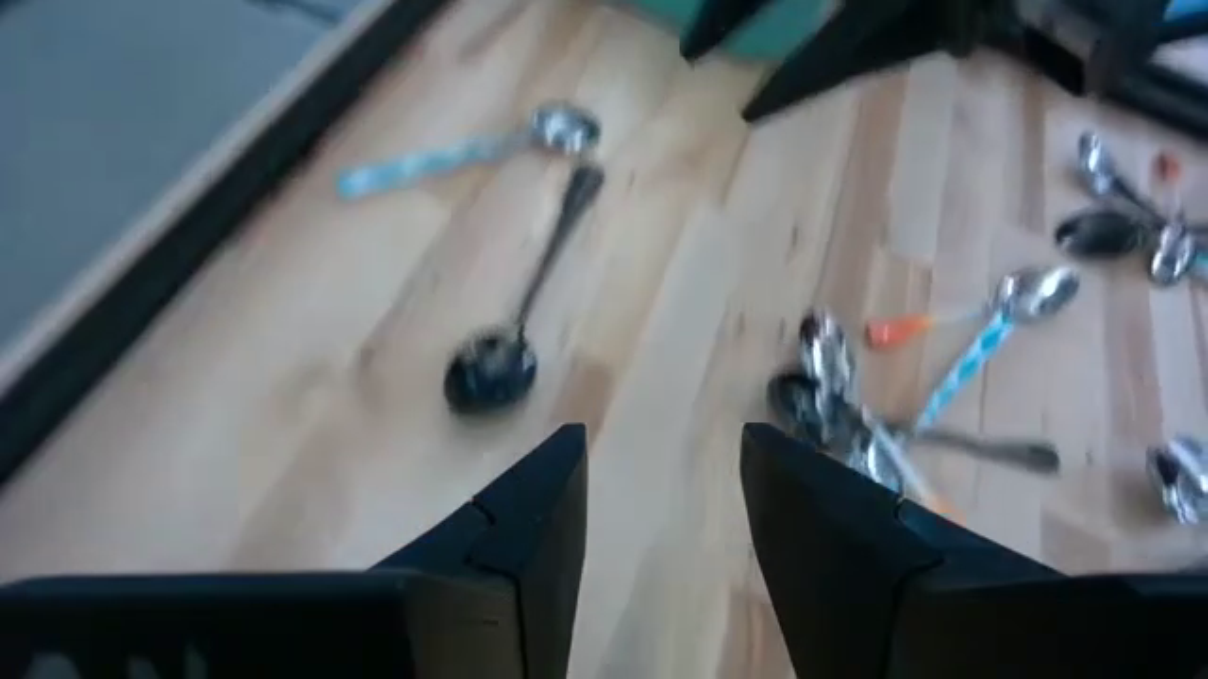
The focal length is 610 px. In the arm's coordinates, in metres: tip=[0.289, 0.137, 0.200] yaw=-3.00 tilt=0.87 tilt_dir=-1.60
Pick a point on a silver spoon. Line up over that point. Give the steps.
Silver spoon: pixel (559, 131)
Where the gripper would land: (547, 594)
Error right in the image: about -0.008 m
Error up in the image: about 0.294 m
Image right, in the arm's axes = (cos(yaw), sin(yaw)) = (cos(-3.00), sin(-3.00)) = (-0.990, -0.141)
Image up, in the arm's axes = (-sin(yaw), cos(yaw)) = (0.141, -0.990)
Move = error right * image right + error up * image up = -0.008 * (-0.990, -0.141) + 0.294 * (0.141, -0.990) = (0.049, -0.290) m
New position = tip + move = (0.289, 0.137) + (0.049, -0.290) = (0.338, -0.153) m
Distance to move = sqrt(0.049^2 + (-0.290)^2) = 0.294 m
Lined up before the move (within 0.02 m)? 0.294 >= 0.02, so no
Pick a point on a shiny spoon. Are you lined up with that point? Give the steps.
Shiny spoon: pixel (493, 368)
Where the gripper would land: (547, 594)
Error right in the image: about -0.035 m
Error up in the image: about 0.102 m
Image right, in the arm's axes = (cos(yaw), sin(yaw)) = (cos(-3.00), sin(-3.00)) = (-0.990, -0.141)
Image up, in the arm's axes = (-sin(yaw), cos(yaw)) = (0.141, -0.990)
Move = error right * image right + error up * image up = -0.035 * (-0.990, -0.141) + 0.102 * (0.141, -0.990) = (0.049, -0.096) m
New position = tip + move = (0.289, 0.137) + (0.049, -0.096) = (0.338, 0.041) m
Distance to move = sqrt(0.049^2 + (-0.096)^2) = 0.108 m
Lined up (within 0.02 m)? 0.108 >= 0.02, so no
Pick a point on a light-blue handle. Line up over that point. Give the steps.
Light-blue handle: pixel (995, 331)
Where the gripper would land: (547, 594)
Error right in the image: about 0.296 m
Error up in the image: about 0.173 m
Image right, in the arm's axes = (cos(yaw), sin(yaw)) = (cos(-3.00), sin(-3.00)) = (-0.990, -0.141)
Image up, in the arm's axes = (-sin(yaw), cos(yaw)) = (0.141, -0.990)
Move = error right * image right + error up * image up = 0.296 * (-0.990, -0.141) + 0.173 * (0.141, -0.990) = (-0.269, -0.213) m
New position = tip + move = (0.289, 0.137) + (-0.269, -0.213) = (0.020, -0.076) m
Distance to move = sqrt((-0.269)^2 + (-0.213)^2) = 0.343 m
Lined up before the move (within 0.02 m)? 0.343 >= 0.02, so no
